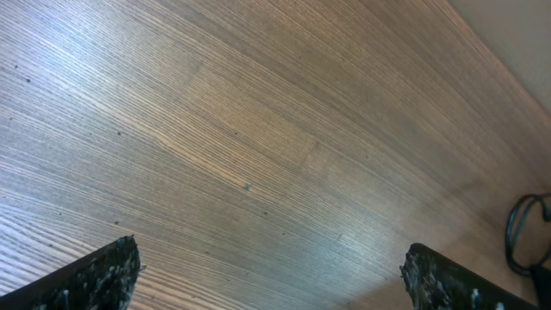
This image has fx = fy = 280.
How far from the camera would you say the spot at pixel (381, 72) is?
Approx. 38.0 centimeters
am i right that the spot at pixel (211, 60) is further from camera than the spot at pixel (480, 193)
No
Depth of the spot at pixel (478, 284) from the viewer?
Approx. 6.6 centimeters
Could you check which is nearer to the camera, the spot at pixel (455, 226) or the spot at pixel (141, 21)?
The spot at pixel (141, 21)
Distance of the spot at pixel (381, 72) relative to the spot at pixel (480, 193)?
Approx. 28.4 centimeters
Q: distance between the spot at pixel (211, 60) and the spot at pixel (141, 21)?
Approx. 7.6 centimeters
